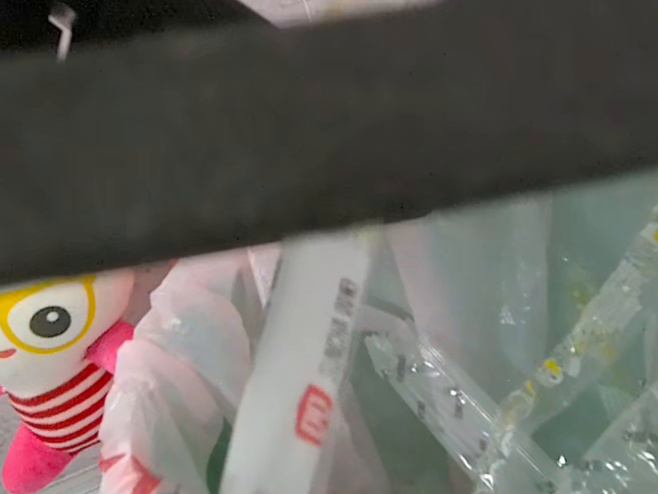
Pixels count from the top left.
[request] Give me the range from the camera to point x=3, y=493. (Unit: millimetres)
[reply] About 569 mm.
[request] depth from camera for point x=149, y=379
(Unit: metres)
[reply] Maybe 0.184 m.
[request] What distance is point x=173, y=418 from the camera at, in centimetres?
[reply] Maybe 17.9 cm.
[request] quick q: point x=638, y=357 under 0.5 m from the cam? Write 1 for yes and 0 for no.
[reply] 1
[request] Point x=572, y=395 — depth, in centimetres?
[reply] Approximately 22.2 cm.
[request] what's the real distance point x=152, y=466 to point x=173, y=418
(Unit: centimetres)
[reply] Close to 1.5 cm.
